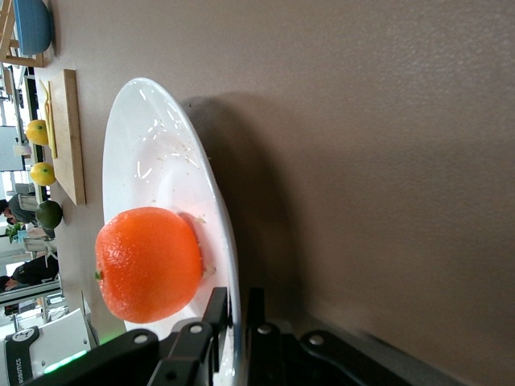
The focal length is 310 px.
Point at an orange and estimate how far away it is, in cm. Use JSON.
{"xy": [149, 264], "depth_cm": 17.1}
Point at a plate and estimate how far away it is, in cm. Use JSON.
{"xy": [152, 152], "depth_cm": 23.2}
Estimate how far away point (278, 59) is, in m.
0.14
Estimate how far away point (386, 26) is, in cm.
10.2
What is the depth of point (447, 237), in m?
0.10
